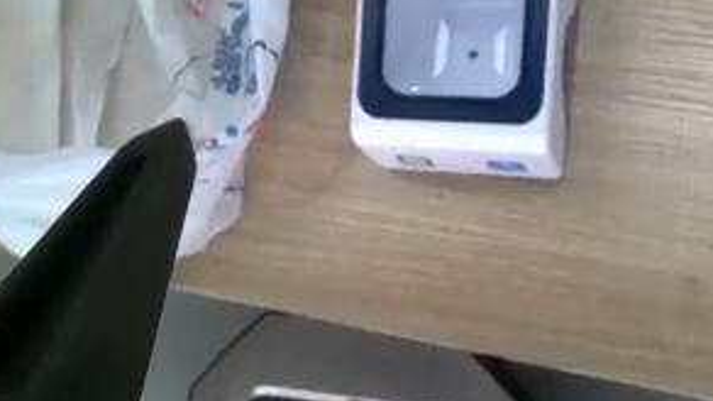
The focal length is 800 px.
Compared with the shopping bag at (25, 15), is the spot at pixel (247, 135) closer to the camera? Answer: Yes.
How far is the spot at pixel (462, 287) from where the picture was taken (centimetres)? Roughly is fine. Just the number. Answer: 39
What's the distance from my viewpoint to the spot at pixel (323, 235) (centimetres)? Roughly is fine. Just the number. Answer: 42
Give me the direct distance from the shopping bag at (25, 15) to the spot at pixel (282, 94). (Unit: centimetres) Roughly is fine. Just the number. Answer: 16
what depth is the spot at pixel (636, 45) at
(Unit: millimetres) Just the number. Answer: 378
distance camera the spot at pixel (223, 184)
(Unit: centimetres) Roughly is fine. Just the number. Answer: 42
